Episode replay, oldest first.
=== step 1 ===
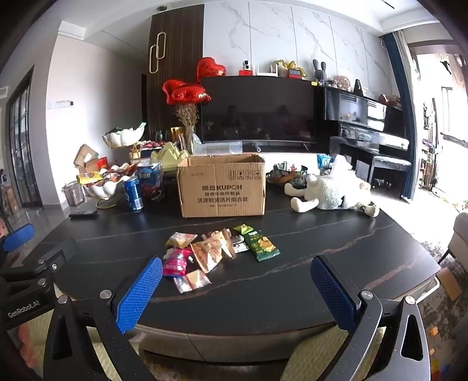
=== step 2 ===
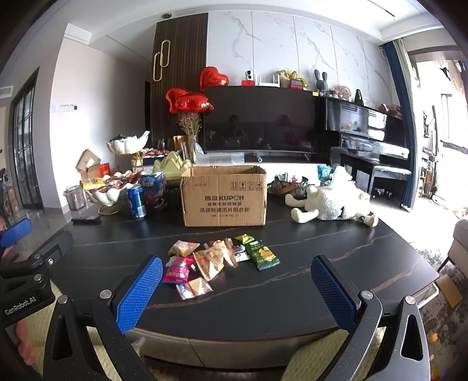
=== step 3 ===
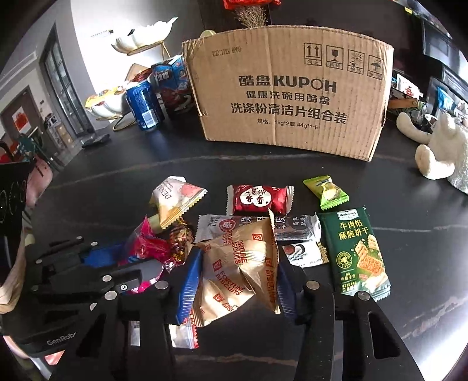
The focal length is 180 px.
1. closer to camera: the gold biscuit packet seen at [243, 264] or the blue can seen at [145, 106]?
The gold biscuit packet.
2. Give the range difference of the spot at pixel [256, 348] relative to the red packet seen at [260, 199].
-5.7 cm.
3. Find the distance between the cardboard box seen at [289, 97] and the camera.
16.0 cm.
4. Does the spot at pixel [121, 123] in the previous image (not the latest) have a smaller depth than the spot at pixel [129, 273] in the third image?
No.
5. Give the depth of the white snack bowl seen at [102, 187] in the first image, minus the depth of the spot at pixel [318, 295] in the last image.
41.6 cm.
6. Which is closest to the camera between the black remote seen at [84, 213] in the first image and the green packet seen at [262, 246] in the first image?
The green packet.
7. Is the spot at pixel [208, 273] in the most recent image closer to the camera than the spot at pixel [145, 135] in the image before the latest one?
Yes.
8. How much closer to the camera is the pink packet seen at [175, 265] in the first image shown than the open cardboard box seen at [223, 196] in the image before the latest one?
16.5 cm.
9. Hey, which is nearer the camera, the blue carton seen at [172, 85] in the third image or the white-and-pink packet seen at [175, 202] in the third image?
The white-and-pink packet.
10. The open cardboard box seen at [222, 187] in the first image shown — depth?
46.0 cm.
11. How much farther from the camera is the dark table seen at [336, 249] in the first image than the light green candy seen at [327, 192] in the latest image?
20.5 cm.
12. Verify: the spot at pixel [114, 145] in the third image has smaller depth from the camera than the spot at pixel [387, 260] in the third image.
No.
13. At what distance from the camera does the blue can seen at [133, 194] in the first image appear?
50.9 cm.
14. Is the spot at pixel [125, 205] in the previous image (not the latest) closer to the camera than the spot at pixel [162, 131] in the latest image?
No.
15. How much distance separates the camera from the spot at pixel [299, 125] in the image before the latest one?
171.7 cm.
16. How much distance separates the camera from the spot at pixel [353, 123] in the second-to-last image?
154.4 cm.
